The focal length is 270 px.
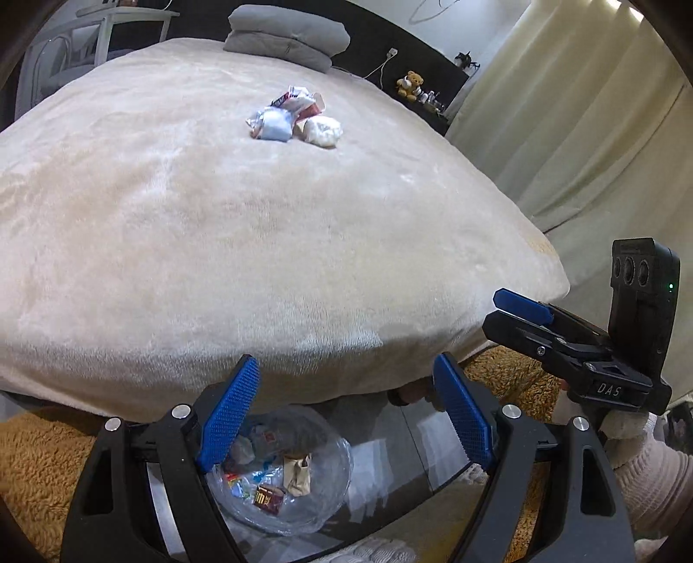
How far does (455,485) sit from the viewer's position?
469mm

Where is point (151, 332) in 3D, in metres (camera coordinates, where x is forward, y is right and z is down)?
(0.126, -0.116, 0.026)

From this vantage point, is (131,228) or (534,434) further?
(131,228)

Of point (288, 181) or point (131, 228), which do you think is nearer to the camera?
point (131, 228)

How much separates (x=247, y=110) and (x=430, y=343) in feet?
1.310

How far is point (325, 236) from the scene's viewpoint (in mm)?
224

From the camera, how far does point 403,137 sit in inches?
22.23

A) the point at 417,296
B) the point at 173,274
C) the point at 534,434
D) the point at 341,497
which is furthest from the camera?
the point at 341,497

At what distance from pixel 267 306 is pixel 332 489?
421 mm

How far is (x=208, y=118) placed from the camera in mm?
249

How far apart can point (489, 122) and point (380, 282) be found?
199.1 centimetres

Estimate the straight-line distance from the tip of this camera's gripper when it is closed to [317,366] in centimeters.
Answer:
8.2

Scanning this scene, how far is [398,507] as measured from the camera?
0.495m

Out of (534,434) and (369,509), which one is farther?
(369,509)

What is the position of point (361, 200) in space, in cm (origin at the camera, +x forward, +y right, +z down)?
(26.6, 1.3, -9.1)

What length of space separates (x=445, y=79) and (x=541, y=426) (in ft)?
8.526

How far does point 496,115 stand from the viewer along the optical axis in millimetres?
1407

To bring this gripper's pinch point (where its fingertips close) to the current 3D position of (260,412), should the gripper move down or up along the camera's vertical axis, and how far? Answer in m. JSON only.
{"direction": "down", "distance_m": 0.093}

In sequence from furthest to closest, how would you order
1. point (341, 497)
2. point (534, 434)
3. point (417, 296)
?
1. point (341, 497)
2. point (417, 296)
3. point (534, 434)

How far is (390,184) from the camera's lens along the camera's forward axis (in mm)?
316

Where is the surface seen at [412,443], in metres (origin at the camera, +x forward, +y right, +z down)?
(0.635, 0.179, 0.427)

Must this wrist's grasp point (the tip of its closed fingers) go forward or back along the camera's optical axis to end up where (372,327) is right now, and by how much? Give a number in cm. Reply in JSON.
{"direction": "forward", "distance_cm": 8.5}

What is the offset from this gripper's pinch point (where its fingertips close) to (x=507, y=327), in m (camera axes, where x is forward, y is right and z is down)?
(0.004, 0.092, -0.013)

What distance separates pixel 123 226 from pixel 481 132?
2125 millimetres

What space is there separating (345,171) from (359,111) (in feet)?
1.423

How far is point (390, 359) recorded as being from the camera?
0.848 feet

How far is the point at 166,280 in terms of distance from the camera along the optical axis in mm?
140
